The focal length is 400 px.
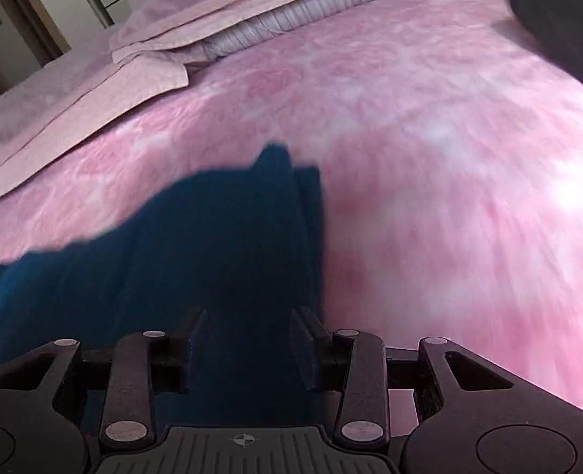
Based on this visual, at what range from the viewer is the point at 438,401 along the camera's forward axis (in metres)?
0.070

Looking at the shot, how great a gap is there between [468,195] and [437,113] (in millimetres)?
125

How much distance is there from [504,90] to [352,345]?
35.0 centimetres

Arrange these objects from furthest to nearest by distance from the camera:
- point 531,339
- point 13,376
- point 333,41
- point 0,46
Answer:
point 0,46 > point 333,41 > point 531,339 > point 13,376

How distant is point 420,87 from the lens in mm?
398

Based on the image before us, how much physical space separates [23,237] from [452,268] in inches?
25.47

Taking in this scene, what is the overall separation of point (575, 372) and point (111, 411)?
0.196 meters

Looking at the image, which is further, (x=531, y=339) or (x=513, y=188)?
(x=513, y=188)

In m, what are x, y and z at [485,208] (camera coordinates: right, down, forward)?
(0.132, -0.018, 0.246)

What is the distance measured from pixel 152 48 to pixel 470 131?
0.606 m

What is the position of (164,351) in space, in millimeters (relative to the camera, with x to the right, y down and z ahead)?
(-31, 29, 93)

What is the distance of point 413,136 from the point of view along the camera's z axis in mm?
335

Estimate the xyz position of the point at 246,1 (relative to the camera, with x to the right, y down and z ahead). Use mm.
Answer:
(-73, -433, 639)

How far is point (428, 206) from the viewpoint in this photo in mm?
269

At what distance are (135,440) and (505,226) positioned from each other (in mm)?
241

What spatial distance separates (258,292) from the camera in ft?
0.807

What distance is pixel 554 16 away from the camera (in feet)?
1.020

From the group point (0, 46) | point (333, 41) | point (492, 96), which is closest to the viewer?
point (492, 96)

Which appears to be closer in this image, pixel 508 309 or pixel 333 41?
pixel 508 309

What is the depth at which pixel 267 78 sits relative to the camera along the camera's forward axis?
22.79 inches

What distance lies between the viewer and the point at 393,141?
1.120 ft

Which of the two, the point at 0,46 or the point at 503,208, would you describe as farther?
the point at 0,46

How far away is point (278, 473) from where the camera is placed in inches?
1.98
